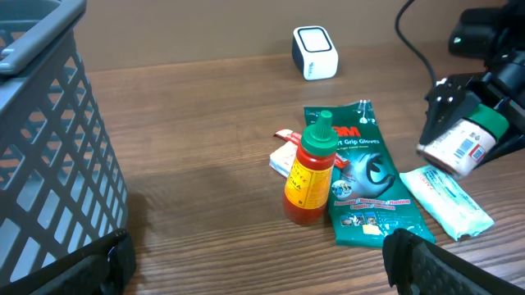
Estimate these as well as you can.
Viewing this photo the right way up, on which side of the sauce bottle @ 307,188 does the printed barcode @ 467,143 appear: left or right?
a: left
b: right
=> b
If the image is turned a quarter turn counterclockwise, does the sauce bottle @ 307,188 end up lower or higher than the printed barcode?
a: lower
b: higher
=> a
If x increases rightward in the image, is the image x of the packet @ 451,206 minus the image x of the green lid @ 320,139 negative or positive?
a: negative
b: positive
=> b
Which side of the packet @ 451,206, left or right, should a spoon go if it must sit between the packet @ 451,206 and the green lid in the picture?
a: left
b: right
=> a
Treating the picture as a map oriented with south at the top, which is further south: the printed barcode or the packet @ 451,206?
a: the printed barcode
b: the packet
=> a
